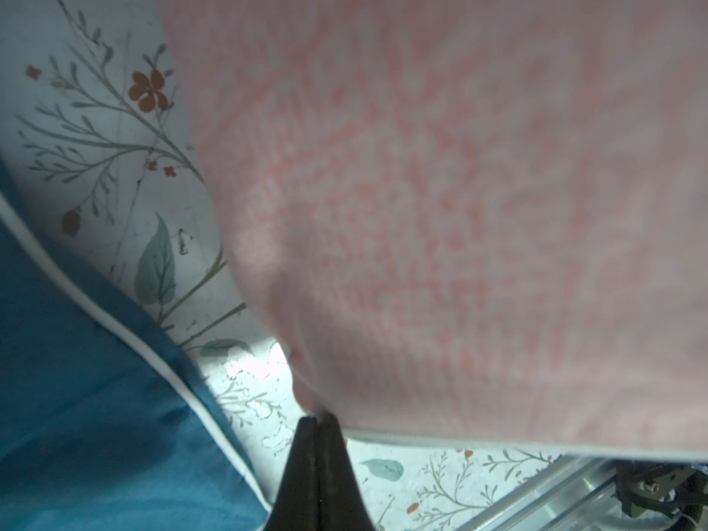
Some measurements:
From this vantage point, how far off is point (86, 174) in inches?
3.6

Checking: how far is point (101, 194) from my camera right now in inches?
3.7

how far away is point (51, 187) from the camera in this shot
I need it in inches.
3.5

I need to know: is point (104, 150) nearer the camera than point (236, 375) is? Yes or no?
yes

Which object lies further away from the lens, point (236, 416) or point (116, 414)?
point (236, 416)

